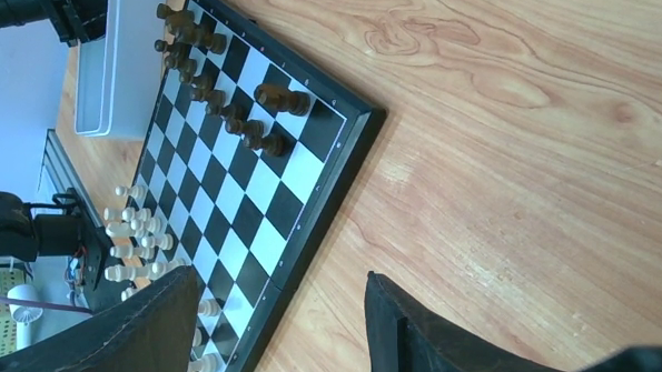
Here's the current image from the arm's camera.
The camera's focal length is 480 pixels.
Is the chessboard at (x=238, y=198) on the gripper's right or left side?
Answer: That's left.
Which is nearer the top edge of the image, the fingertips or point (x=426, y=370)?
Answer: The fingertips are closer to the top edge than point (x=426, y=370).
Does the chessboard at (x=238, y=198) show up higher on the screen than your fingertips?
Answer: Yes.
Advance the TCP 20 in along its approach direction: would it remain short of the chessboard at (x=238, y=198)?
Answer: no
